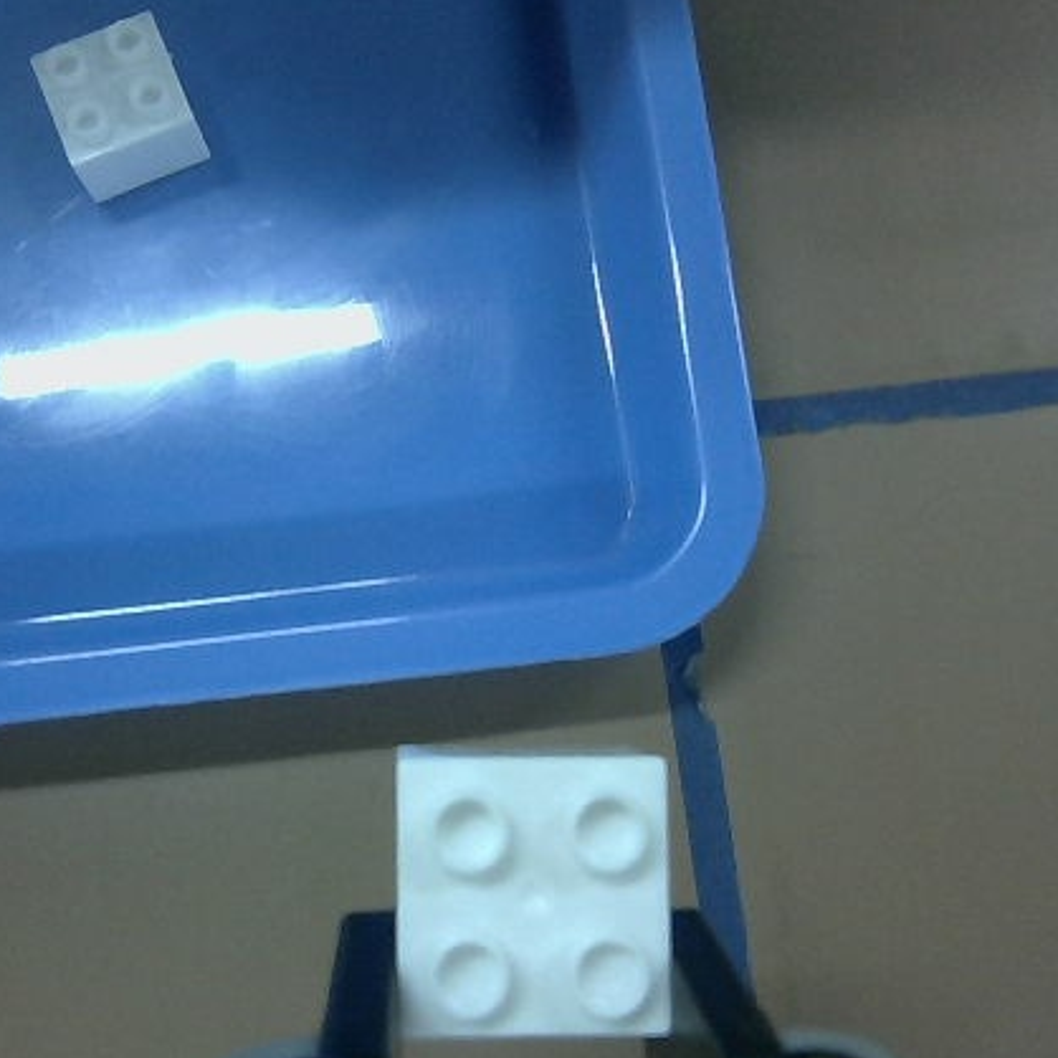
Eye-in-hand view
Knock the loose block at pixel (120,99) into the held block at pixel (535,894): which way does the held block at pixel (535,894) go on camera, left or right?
Right.
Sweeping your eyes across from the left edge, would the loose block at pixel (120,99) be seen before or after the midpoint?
Before.
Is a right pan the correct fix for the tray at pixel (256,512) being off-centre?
No.
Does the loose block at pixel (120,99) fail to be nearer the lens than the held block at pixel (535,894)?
Yes.
